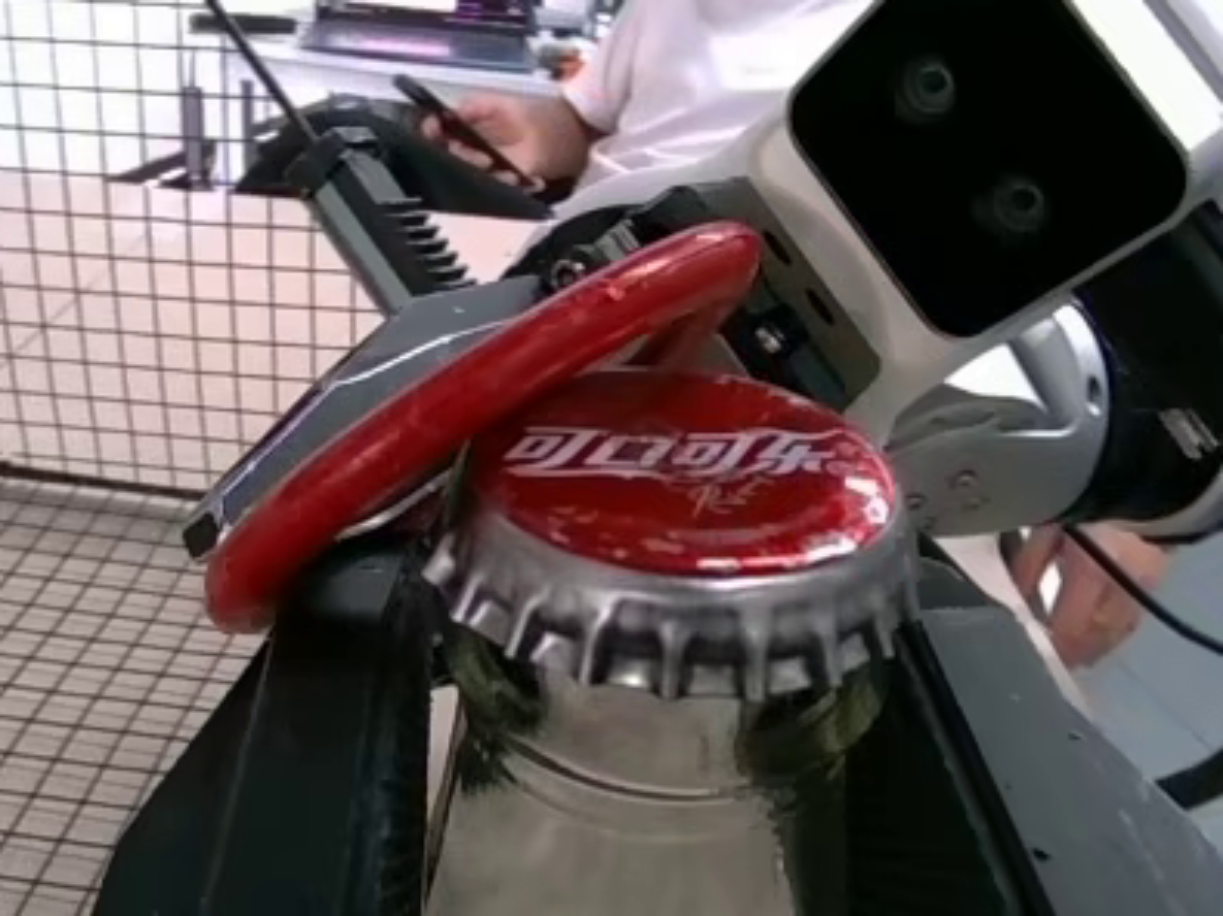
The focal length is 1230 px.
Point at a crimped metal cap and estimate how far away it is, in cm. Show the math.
Pixel: (679, 536)
Opposite edges: (450, 535), (911, 535)
Size in pixels = 911 - 450 = 461 px
True size: about 2.7 cm
Depth = focal length * true size / size in pixels = 1230 * 2.7 / 461 = 7.2 cm
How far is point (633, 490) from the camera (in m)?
0.071
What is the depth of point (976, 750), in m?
0.067
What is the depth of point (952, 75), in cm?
13.0
